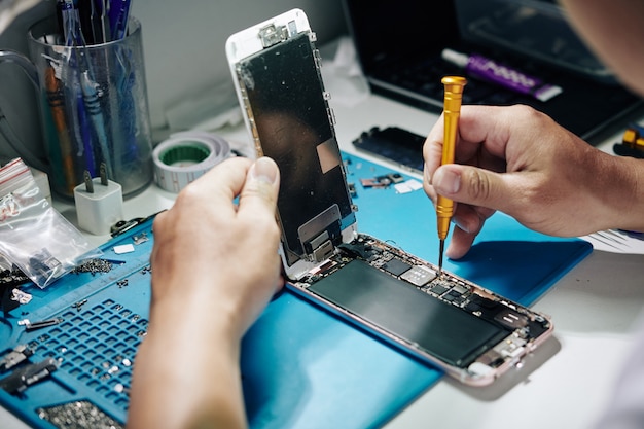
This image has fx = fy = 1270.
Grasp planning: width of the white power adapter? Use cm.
2.9 cm.

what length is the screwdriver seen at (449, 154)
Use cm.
11.2 cm.

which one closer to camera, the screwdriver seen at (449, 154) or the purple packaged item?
The screwdriver.

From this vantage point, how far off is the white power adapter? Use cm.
77.8 cm.

